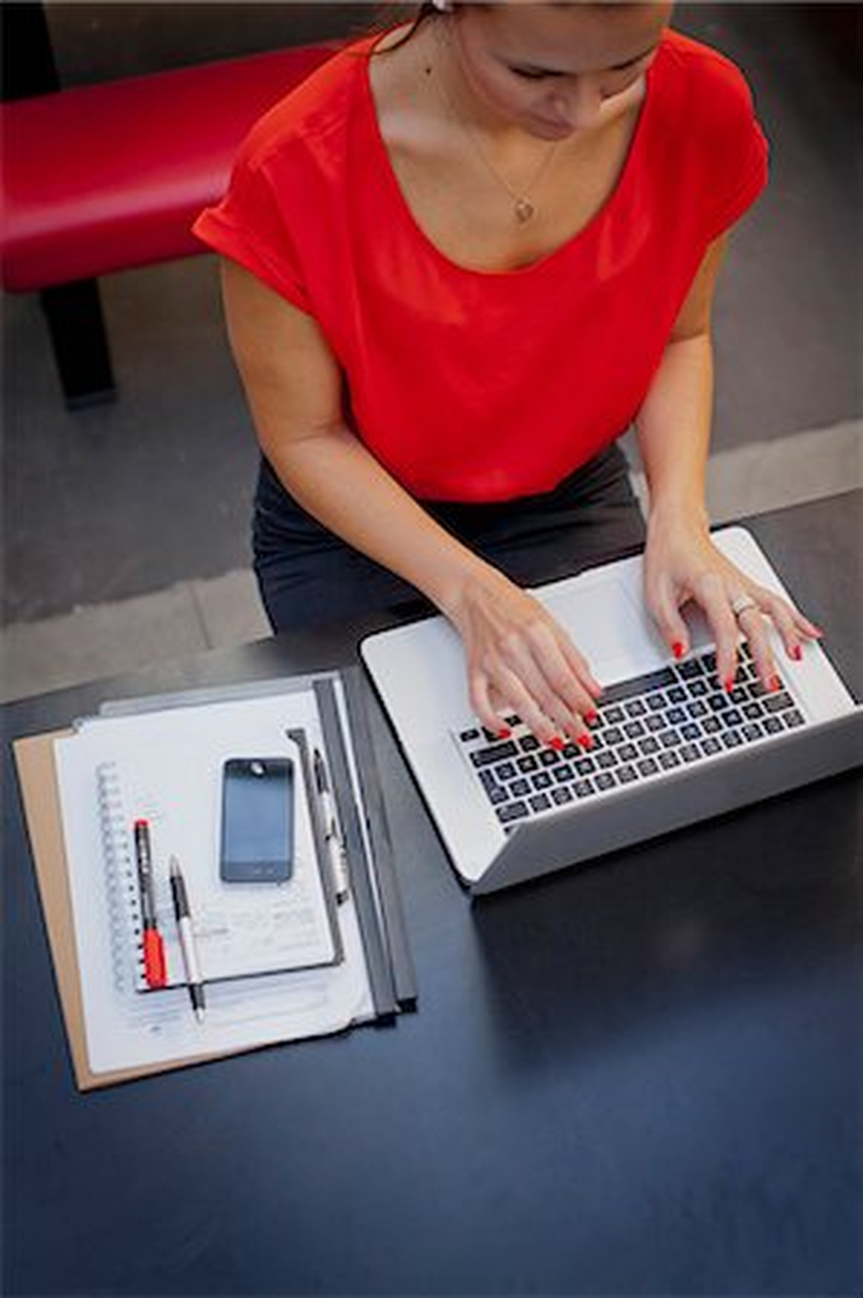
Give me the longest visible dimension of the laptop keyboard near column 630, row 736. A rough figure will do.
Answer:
0.3 m.
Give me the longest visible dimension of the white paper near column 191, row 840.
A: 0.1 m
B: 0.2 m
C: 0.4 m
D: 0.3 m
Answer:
D: 0.3 m
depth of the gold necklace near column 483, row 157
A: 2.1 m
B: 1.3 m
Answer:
A: 2.1 m
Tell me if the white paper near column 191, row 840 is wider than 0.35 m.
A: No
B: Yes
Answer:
A: No
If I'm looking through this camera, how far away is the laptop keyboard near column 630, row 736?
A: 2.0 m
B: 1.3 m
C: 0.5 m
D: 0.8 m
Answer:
A: 2.0 m
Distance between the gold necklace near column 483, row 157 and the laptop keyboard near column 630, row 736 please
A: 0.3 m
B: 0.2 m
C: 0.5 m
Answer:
C: 0.5 m
